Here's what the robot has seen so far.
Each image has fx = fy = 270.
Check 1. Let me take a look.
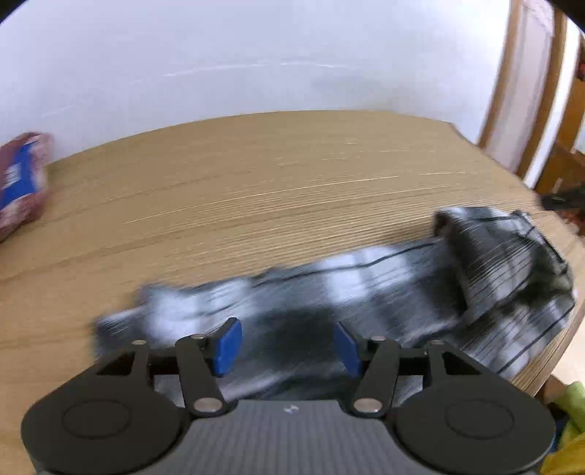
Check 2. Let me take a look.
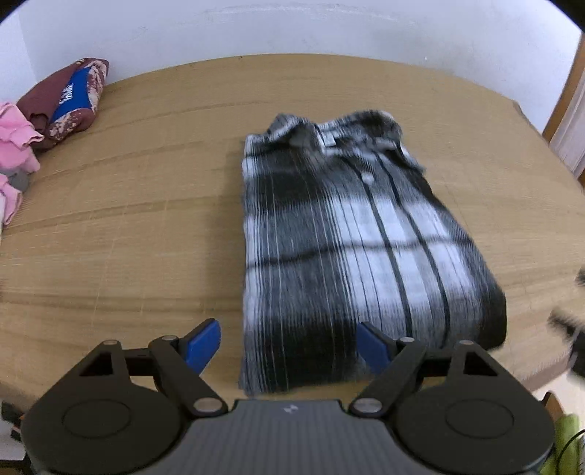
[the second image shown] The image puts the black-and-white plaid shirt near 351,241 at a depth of 20.2 cm.
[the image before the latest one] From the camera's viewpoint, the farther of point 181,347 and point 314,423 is point 181,347.
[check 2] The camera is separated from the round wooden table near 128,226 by 29.7 cm.
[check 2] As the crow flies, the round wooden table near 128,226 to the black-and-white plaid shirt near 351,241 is 26.5 cm.
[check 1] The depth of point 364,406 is 6.0 cm.
